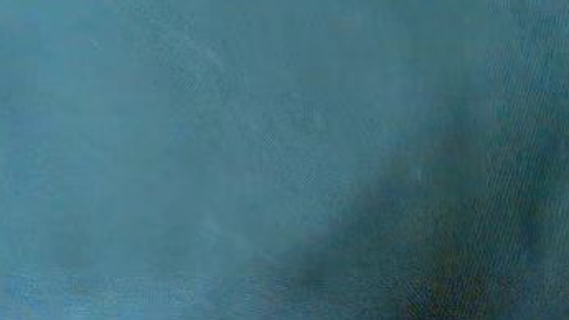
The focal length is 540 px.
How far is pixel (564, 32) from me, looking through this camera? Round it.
The depth of pixel (564, 32) is 15cm.
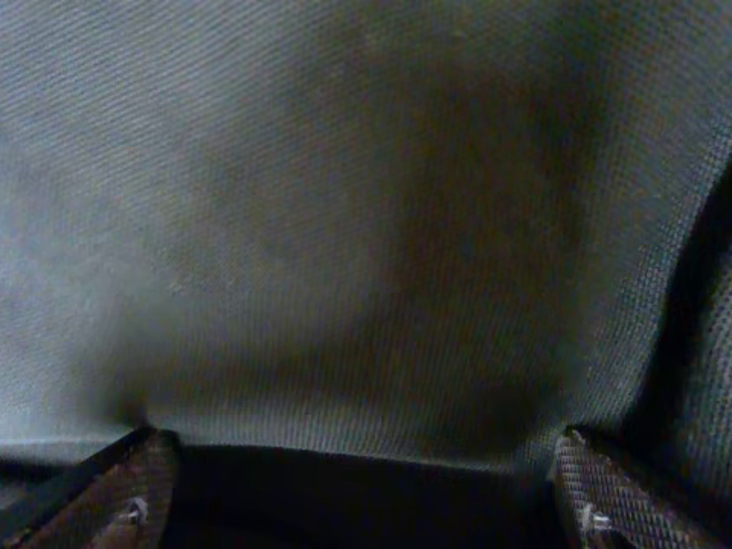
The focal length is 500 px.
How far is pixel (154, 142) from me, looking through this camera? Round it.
The depth of pixel (154, 142) is 8cm.
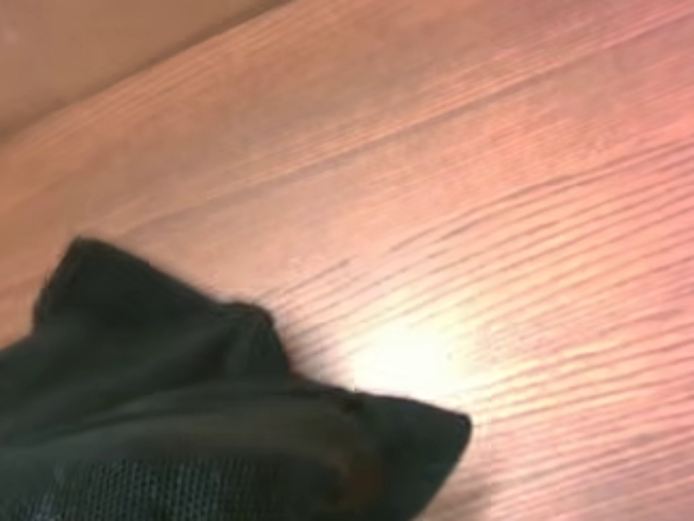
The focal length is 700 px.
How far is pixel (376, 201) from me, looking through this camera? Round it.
The depth of pixel (376, 201) is 57cm.
